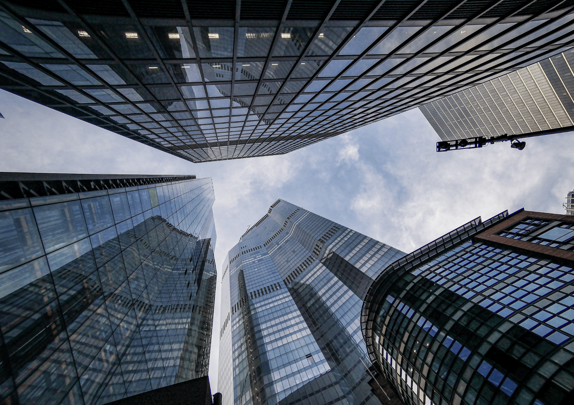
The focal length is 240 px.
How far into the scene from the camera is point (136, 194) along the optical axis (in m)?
18.0

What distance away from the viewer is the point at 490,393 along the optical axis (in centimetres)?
1972

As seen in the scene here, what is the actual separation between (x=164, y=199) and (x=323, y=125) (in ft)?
75.2

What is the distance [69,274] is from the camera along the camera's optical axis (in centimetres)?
1012

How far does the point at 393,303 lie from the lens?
36.4 m

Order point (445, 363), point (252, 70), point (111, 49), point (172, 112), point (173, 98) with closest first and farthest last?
point (111, 49) → point (252, 70) → point (173, 98) → point (172, 112) → point (445, 363)

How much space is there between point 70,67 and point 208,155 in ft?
135

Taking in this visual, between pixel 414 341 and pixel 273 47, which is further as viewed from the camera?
pixel 414 341

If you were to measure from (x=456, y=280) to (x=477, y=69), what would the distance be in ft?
83.2

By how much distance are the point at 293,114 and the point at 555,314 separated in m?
29.6

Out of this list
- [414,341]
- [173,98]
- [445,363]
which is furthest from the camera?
[414,341]

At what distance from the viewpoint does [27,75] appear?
1086 cm

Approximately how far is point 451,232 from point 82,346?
5191 centimetres

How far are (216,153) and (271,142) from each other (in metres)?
13.0

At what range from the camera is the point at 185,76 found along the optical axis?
41.6 ft

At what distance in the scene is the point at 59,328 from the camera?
9.27m

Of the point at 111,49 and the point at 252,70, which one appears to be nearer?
the point at 111,49

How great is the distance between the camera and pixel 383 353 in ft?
117

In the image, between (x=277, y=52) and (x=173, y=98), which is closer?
(x=277, y=52)

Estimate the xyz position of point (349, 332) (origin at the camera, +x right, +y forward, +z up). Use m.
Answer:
(16.78, 63.47, -34.77)

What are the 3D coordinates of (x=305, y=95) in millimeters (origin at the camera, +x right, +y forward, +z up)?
(1499, 18703, 8451)

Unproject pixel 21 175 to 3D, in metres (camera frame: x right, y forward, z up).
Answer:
(-9.22, 8.22, 0.93)

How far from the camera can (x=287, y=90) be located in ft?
55.7
